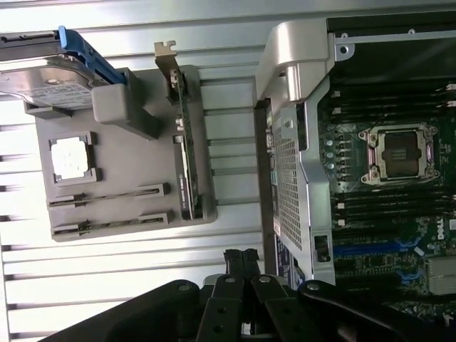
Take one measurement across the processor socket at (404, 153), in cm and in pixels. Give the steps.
Physical size ~ 8.4 cm
Edges: (368, 156), (433, 152)
Apparent size = sqrt((433 - 368)**2 + (156 - 152)**2) = 65 px
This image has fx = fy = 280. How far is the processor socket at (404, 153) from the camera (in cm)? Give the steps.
Depth = focal length * physical size / apparent size = 280 * 8.4 / 65 = 36.2 cm
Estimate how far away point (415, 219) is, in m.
0.36
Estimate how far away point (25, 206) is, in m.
0.37
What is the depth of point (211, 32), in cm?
36.9
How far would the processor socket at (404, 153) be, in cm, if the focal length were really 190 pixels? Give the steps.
Depth = focal length * physical size / apparent size = 190 * 8.4 / 65 = 24.6 cm
